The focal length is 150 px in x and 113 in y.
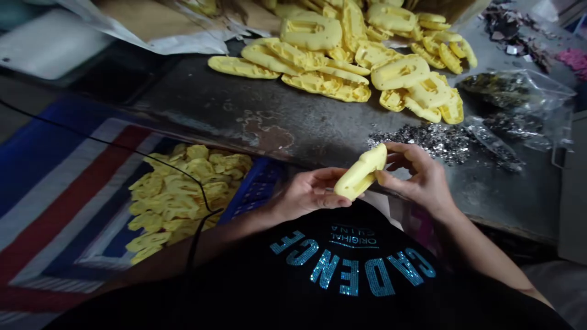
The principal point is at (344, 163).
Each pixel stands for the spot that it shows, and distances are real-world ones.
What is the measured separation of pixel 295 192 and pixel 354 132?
0.678 ft

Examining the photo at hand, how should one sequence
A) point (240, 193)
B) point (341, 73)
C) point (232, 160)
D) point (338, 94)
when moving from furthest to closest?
point (232, 160)
point (240, 193)
point (338, 94)
point (341, 73)

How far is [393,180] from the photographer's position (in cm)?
19.1

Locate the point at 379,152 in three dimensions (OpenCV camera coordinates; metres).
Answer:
(0.047, -0.020, 0.197)

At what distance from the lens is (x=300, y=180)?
19.4 cm

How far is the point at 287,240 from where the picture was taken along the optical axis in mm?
172

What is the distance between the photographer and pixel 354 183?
0.175 meters

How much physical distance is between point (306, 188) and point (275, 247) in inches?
3.52

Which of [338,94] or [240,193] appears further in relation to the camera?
[240,193]

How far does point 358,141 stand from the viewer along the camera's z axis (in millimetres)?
313

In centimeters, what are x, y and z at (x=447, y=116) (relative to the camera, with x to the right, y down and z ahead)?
(25.7, -15.4, 36.8)

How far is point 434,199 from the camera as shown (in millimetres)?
187

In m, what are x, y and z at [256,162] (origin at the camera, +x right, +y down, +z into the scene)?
(-0.292, -0.004, 0.491)

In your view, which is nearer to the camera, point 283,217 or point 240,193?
point 283,217

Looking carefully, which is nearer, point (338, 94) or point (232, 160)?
point (338, 94)

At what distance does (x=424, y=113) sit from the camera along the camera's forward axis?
336mm

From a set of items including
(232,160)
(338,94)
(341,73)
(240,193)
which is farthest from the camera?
(232,160)

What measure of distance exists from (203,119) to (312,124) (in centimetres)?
18.8

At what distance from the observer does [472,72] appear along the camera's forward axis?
1.502 feet

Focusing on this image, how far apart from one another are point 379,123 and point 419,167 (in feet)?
0.637

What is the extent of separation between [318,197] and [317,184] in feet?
0.153

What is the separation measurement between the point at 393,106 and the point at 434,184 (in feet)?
0.820

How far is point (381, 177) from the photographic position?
19.6 cm
